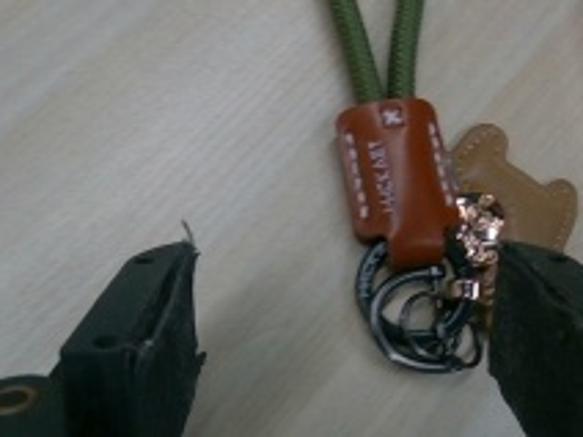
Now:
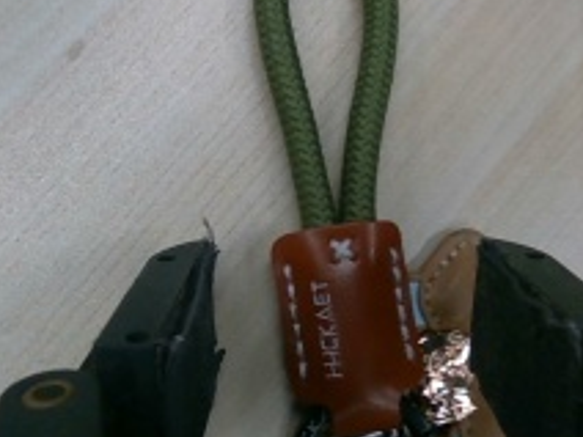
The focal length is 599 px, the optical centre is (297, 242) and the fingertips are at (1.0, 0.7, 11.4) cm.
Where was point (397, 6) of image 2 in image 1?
out of view
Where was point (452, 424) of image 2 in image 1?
[484, 267]
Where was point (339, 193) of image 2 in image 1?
[387, 85]
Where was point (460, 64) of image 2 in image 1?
[474, 11]
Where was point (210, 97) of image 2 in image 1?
[284, 22]
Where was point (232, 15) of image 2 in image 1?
out of view
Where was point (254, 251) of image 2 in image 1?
[320, 133]
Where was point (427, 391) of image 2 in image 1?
[462, 235]
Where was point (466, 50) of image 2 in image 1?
[478, 0]
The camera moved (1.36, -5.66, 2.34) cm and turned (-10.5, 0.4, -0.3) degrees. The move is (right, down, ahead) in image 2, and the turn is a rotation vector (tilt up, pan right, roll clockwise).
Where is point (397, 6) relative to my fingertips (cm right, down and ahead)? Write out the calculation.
Same point in image 1: out of view, so can't triangulate
Depth: about 12.5 cm
Right of the camera = (x - centre x) * depth / focal length = (397 - 297) * 12.5 / 599 = 2.1 cm
Down from the camera = (y - centre y) * depth / focal length = (6 - 242) * 12.5 / 599 = -4.9 cm
Offset = (right, down, depth) - fingertips = (2.1, -4.9, 12.5) - (1.0, 0.7, 11.4) = (1.1, -5.6, 1.1) cm
Would closing now pinch that exact spot? no
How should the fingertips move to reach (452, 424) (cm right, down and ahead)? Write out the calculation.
Same point in image 1: (484, 267)
Lens distortion: small
Without the rotation = (484, 267) rotated by (10.5, -0.4, 0.3) degrees = (481, 158)
Shift in y = 158 - 424 = -266 px
Pixels from centre = 158 - 242 = -84 px
Depth = (focal length * move down - pixels from centre * move ahead) / shift = (599 * (-5.66) - (-84) * 2.34) / (-266) = (-3390.34 - (-196.56)) / (-266) = -3193.78 / (-266) = 12.0 cm
Right of the camera = (x - centre x) * depth / focal length = (452 - 297) * 12.0 / 599 = 3.1 cm
Down from the camera = (y - centre y) * depth / focal length = (424 - 242) * 12.0 / 599 = 3.6 cm
Offset = (right, down, depth) - fingertips = (3.1, 3.6, 12.0) - (1.0, 0.7, 11.4) = (2.1, 2.9, 0.6) cm
Would closing now pinch that exact spot? no
